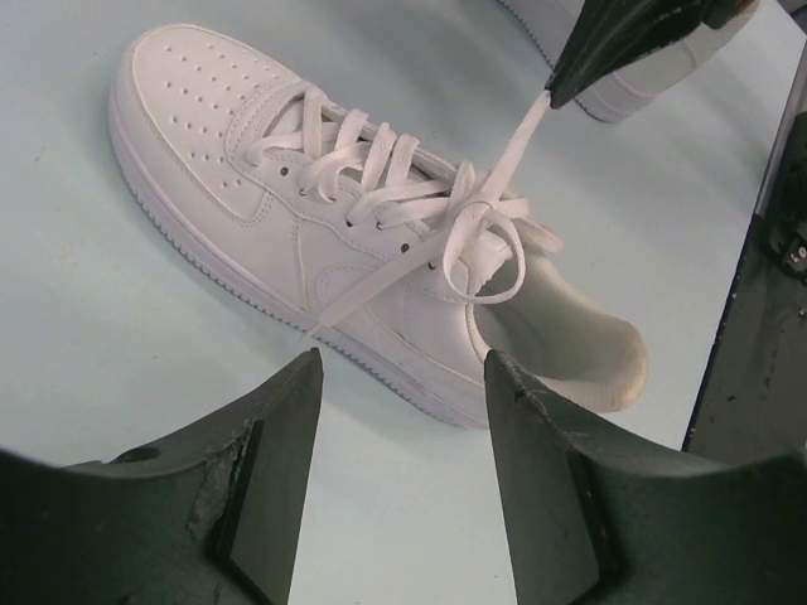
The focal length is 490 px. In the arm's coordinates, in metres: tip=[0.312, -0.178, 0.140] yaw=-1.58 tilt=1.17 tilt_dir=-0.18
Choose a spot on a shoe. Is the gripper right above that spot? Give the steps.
Shoe: at (399, 255)
Where the gripper would land: (316, 395)
Offset right in the image ≈ 0.012 m
Offset up in the image ≈ 0.049 m
Image right, in the arm's axes = (cos(yaw), sin(yaw)) = (cos(-1.58), sin(-1.58)) = (-0.009, -1.000)
Image up, in the arm's axes = (-sin(yaw), cos(yaw)) = (1.000, -0.009)
Move = offset right × image right + offset up × image up = 0.012 × (-0.009, -1.000) + 0.049 × (1.000, -0.009) = (0.049, -0.012) m
Target = tip + move = (0.312, -0.178) + (0.049, -0.012) = (0.361, -0.190) m
Distance to move = √(0.049² + (-0.012)²) = 0.050 m
Lined up (within 0.02 m)? 0.050 ≥ 0.02, so no
